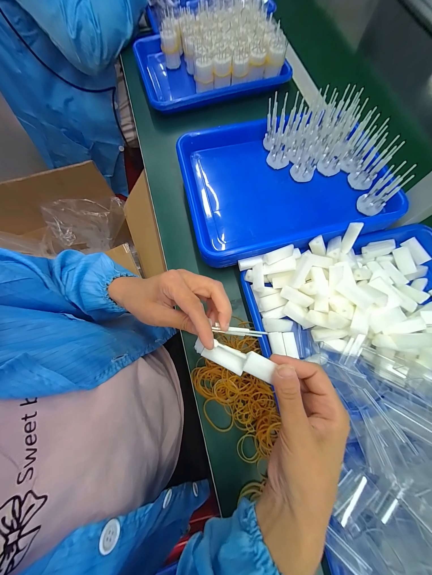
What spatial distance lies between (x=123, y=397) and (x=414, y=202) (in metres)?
0.50

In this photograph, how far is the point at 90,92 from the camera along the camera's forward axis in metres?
0.69

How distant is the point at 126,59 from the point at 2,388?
2.744 feet

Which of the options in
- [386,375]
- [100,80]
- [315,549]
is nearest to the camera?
[315,549]

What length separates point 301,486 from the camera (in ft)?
0.51

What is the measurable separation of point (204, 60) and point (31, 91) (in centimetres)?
64.1

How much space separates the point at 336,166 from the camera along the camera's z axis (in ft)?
1.17

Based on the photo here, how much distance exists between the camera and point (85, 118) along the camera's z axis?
73.6cm

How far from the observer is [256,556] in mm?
167

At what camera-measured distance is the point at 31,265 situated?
0.27 meters

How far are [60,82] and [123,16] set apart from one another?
0.940 feet

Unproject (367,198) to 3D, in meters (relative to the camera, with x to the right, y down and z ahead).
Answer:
(0.242, -0.142, 0.330)

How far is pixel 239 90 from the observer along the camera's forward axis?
1.517 ft

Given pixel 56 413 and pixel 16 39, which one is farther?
pixel 16 39

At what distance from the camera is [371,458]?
24.5 centimetres

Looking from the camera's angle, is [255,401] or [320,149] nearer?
[255,401]

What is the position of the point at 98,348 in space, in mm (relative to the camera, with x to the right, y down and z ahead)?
(-135, 71, 239)

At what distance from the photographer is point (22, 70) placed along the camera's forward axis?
0.63 metres

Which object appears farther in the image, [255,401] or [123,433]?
[255,401]

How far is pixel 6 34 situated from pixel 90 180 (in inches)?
18.16

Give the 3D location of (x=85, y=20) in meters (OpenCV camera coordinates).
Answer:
(-0.306, -0.625, 0.484)

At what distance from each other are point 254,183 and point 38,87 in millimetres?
827

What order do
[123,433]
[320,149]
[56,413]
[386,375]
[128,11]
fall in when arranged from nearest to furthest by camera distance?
[56,413], [123,433], [386,375], [320,149], [128,11]
